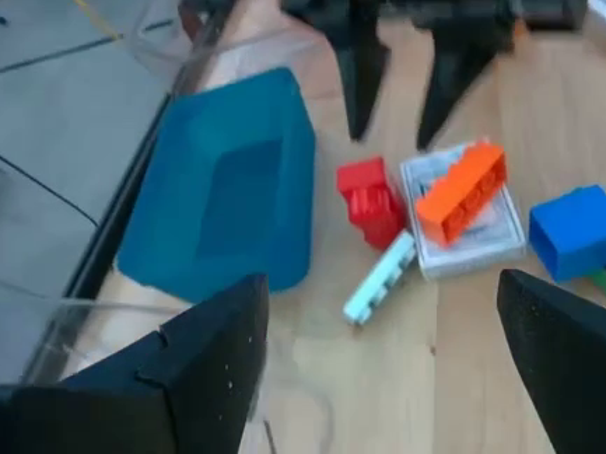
The lateral move that lines the hand up with the teal tray at 231,188 is 11.1 cm left.
To be level with the teal tray at 231,188, the gripper must still advance 30.2 cm.
